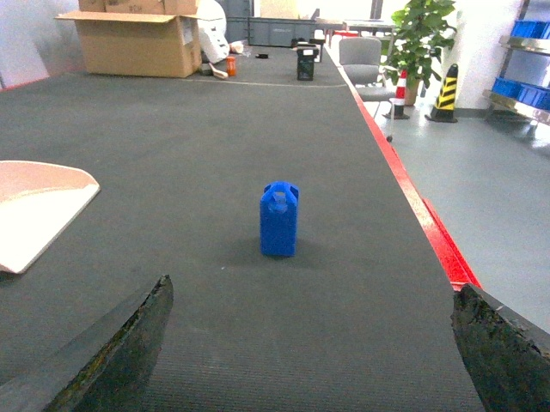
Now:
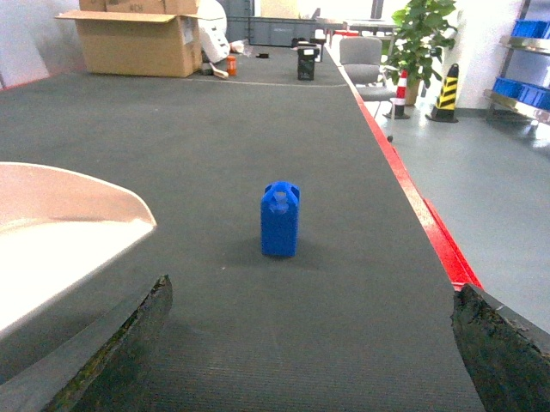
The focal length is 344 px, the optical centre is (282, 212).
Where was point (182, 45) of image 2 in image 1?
[182, 46]
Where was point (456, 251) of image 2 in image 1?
[455, 251]
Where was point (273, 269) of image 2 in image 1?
[272, 269]
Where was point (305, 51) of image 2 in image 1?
[304, 52]
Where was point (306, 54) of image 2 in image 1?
[305, 54]
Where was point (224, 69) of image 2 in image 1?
[224, 69]
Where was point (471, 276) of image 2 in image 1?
[470, 276]
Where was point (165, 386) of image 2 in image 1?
[164, 386]
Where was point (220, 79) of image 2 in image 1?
[219, 79]
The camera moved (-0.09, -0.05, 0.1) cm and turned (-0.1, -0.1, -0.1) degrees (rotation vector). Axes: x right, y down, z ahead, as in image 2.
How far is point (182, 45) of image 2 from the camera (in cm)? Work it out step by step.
Same point in image 1: (182, 46)
Lens distortion: small
Corrected for the turn = (182, 46) rotated by (0.1, 0.1, 0.1) degrees = (183, 45)
Disparity in x = 183 - 182 = 1 px, too small to triangulate
Depth: about 152.6 cm
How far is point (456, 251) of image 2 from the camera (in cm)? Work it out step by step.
Same point in image 1: (455, 251)
Lens distortion: small
Corrected for the turn = (455, 251) rotated by (0.1, 0.1, 0.1) degrees = (456, 251)
Disparity in x = 456 - 456 = 0 px, too small to triangulate
Depth: about 46.8 cm
